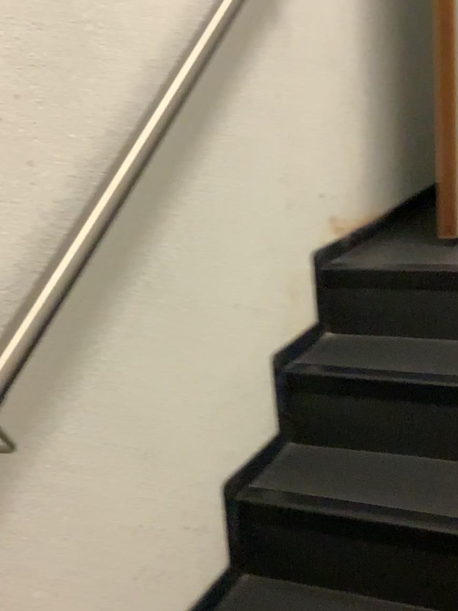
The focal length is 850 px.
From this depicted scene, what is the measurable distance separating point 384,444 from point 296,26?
3.06ft

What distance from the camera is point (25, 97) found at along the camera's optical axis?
3.57 ft

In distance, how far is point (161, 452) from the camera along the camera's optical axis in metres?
1.45

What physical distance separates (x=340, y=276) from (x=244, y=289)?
0.35m

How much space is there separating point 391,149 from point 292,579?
1.22 metres

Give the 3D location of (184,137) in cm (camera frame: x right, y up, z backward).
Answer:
(-8, 30, -155)

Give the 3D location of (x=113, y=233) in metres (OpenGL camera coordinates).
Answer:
(-0.19, 0.12, -1.38)

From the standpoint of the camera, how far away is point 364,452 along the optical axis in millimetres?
1789

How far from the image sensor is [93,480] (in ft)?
4.15

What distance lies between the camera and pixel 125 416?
1.33 metres

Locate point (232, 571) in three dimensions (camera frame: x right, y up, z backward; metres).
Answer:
(0.01, -0.52, -1.67)

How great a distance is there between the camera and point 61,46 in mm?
1176

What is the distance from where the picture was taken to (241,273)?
1.71 m

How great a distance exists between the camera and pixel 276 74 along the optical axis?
182cm

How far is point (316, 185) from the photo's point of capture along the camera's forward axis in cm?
202
